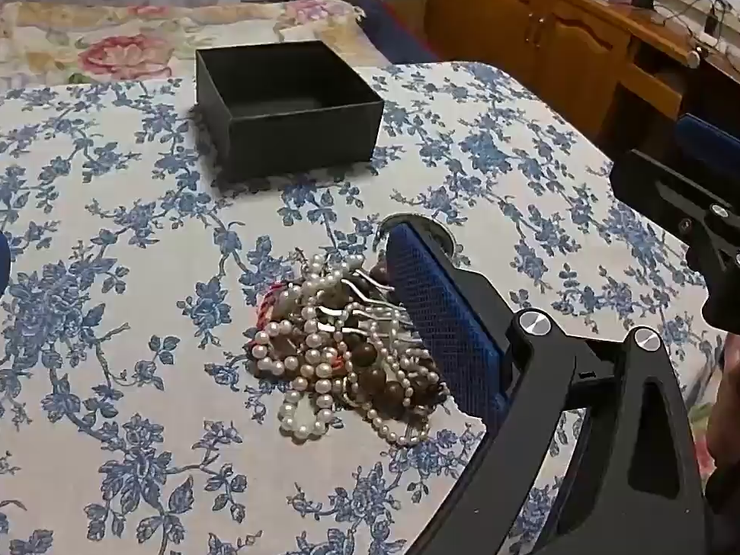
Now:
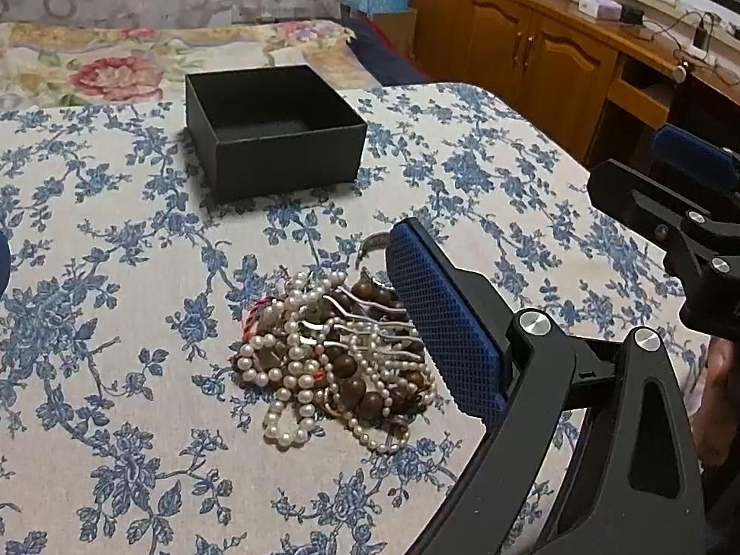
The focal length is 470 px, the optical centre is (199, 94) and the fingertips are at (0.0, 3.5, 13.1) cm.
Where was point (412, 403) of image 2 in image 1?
[433, 393]
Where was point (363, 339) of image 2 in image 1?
[383, 326]
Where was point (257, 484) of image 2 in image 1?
[273, 479]
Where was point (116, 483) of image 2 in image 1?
[126, 479]
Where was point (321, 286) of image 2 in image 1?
[339, 269]
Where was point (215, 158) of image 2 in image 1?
[228, 136]
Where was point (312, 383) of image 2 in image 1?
[330, 372]
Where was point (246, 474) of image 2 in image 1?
[261, 469]
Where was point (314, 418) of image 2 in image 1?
[332, 409]
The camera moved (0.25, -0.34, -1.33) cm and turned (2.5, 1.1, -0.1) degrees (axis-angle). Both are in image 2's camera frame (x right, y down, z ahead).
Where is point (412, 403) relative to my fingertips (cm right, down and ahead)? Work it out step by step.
Match in image 1: (433, 393)
Lens distortion: too large to triangulate
Depth ≈ 18.6 cm
Right of the camera ≈ 11.1 cm
Down from the camera ≈ 16.1 cm
From the fingertips = (right, down, depth) - fingertips = (11.1, 16.1, 18.6) - (0.0, 3.5, 13.1) = (11.1, 12.6, 5.5) cm
Would the fingertips close on that exact spot? no
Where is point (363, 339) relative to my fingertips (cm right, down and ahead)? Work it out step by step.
Match in image 1: (383, 326)
Lens distortion: too large to triangulate
Depth ≈ 22.8 cm
Right of the camera ≈ 9.3 cm
Down from the camera ≈ 13.9 cm
From the fingertips = (right, down, depth) - fingertips = (9.3, 13.9, 22.8) - (0.0, 3.5, 13.1) = (9.3, 10.4, 9.7) cm
Would the fingertips close on that exact spot? no
